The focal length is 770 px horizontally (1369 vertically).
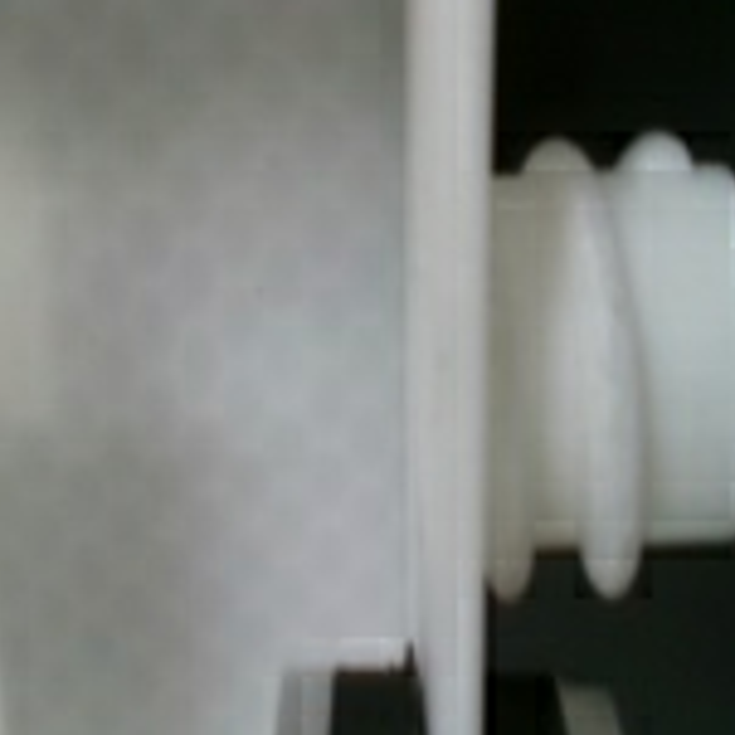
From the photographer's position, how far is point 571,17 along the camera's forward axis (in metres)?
0.097

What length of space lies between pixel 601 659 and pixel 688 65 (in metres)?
0.050

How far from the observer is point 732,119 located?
0.100 meters

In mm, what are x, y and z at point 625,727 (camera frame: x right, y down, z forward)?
(39, 31, 118)

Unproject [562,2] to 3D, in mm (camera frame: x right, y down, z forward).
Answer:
(25, -26, 97)

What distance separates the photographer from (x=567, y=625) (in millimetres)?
114

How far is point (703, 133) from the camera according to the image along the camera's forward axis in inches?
3.95

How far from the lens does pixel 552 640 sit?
0.114 m

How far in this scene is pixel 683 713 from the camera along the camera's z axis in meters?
0.117

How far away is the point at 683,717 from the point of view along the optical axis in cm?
11.7

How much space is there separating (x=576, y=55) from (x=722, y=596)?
5.2 centimetres

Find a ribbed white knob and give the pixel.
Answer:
(640, 357)

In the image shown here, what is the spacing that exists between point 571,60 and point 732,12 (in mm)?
21

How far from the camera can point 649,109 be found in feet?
0.326
